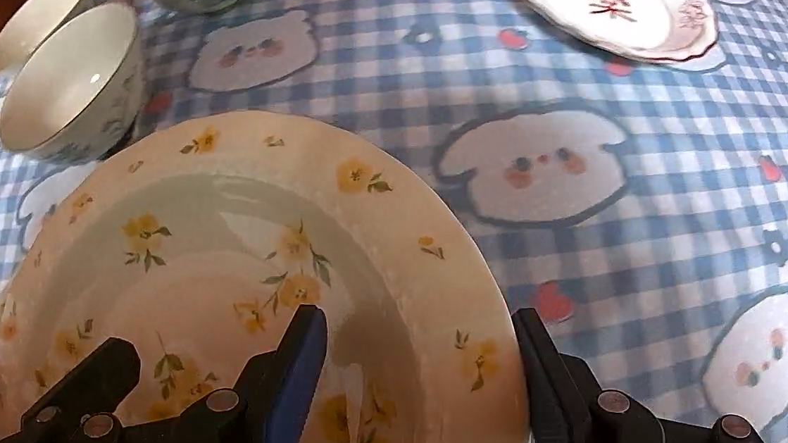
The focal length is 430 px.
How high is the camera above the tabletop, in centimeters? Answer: 21
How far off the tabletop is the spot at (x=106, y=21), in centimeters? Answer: 6
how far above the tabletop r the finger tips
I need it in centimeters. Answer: 8
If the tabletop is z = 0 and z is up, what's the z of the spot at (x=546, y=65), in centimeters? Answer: 0
